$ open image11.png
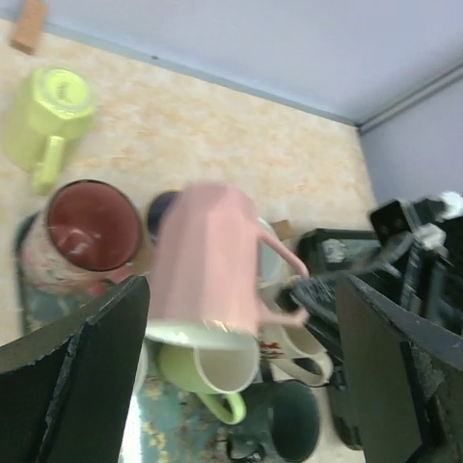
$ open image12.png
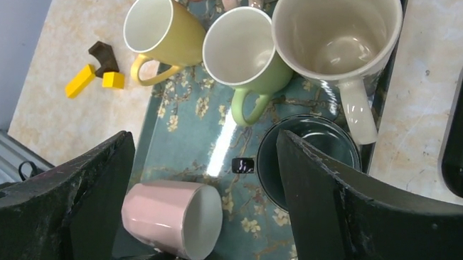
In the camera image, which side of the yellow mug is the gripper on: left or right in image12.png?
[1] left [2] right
[2] right
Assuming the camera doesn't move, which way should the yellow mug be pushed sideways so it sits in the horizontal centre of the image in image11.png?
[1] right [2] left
[1] right
